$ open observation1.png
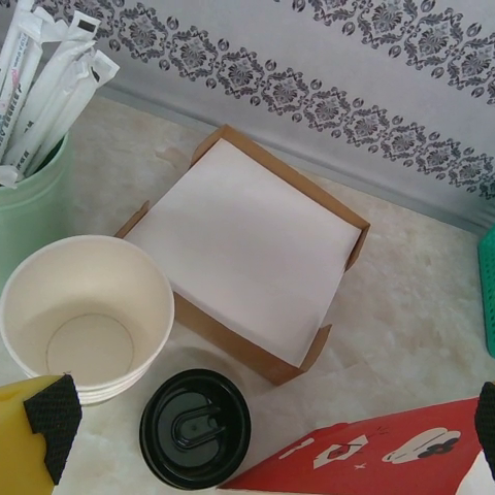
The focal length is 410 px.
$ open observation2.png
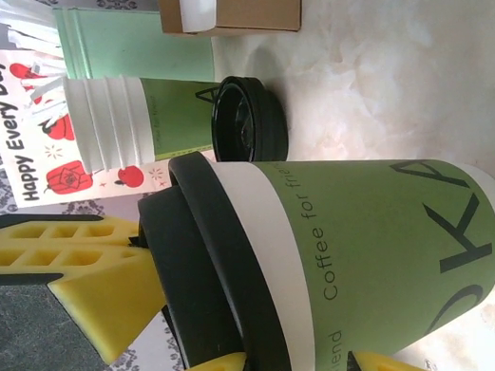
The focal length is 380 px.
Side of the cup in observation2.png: right.
